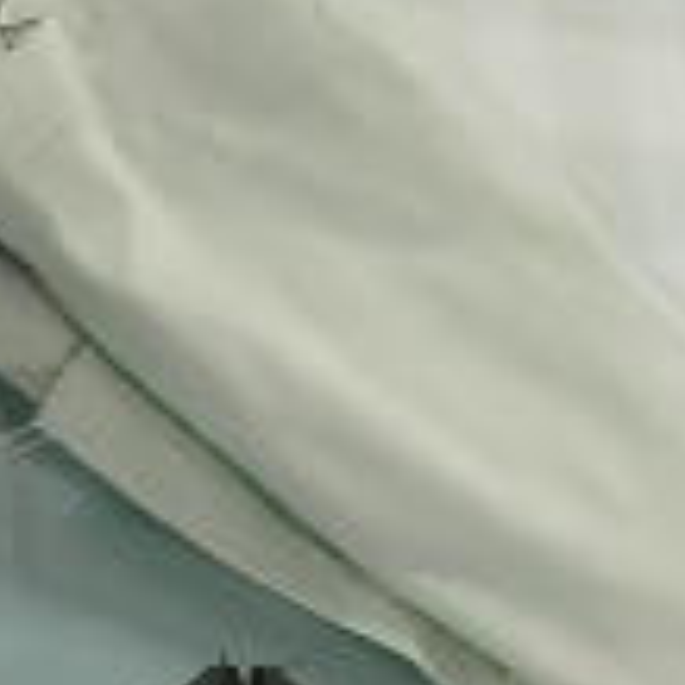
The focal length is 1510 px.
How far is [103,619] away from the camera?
1.250ft

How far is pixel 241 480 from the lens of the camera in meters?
0.414

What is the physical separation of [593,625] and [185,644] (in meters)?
0.119

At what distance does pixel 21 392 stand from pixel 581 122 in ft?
0.808

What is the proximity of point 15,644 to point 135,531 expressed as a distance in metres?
0.046

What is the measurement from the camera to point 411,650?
1.400ft

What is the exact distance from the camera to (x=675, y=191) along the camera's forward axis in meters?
0.567

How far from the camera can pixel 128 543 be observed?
1.283 feet

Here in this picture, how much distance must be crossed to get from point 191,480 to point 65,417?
0.132 feet

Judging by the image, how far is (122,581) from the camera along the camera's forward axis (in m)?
0.387

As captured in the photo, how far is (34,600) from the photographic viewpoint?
1.215 ft

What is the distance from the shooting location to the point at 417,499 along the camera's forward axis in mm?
401

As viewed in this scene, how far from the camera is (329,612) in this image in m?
0.416

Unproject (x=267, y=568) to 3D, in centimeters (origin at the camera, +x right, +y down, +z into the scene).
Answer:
(-2.1, 6.2, 41.0)

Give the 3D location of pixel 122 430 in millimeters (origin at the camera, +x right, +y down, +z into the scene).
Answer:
(-58, 23, 395)

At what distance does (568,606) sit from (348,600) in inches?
2.46

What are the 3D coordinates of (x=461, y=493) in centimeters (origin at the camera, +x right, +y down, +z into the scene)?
(3.2, 4.1, 40.6)

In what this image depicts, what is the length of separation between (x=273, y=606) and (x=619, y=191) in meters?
0.217
